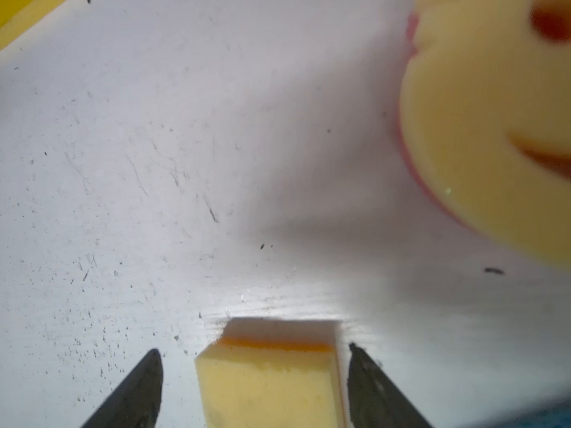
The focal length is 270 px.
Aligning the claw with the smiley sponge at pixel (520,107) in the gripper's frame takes 6.8 cm to the right and 7.8 cm up.
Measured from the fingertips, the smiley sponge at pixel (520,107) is 10.4 cm away.
